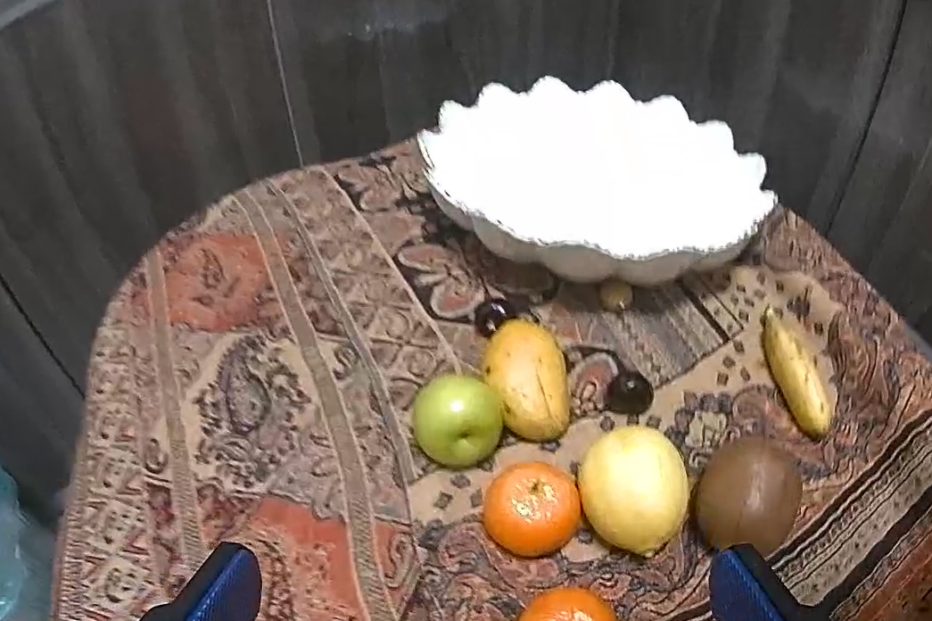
Query: how far apart the white scalloped bowl at [592, 186] and the green apple at [454, 410]
Result: 0.290 metres
Query: Planning a pinch grasp: is the green apple narrower than the 0.02 metres finger gap? True or false?
Result: False
